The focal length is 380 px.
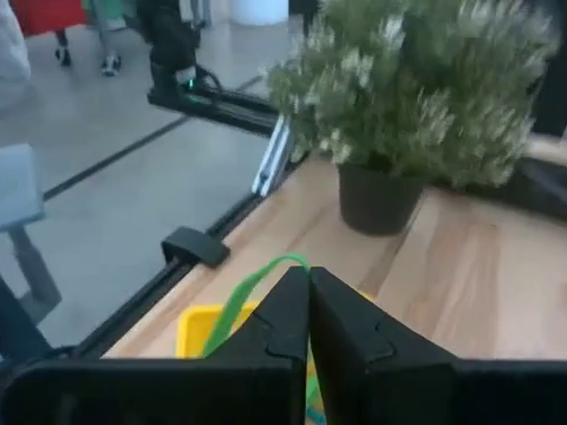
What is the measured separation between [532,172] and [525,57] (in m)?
0.18

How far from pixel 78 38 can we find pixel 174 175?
248.5 centimetres

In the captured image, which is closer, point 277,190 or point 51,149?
point 277,190

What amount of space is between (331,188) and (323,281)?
324 millimetres

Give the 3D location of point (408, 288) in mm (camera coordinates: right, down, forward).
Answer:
(99, 61, 308)

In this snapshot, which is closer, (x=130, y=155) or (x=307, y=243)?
(x=307, y=243)

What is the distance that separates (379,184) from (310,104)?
0.09 m

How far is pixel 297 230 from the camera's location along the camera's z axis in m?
0.36

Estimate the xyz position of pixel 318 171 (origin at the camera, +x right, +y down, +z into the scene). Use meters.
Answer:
(0.039, -0.046, 0.438)

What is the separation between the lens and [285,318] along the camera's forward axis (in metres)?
0.07

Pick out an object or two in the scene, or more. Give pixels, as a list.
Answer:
- green rubber band [243,296]

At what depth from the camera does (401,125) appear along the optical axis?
0.795 feet

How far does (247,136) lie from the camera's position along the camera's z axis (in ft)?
7.24

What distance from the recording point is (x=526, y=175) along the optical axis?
372 millimetres

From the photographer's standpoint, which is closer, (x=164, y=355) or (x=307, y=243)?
(x=164, y=355)

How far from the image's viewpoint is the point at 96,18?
2.69 metres

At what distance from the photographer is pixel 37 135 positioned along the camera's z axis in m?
2.19

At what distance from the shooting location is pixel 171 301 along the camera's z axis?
0.29 metres
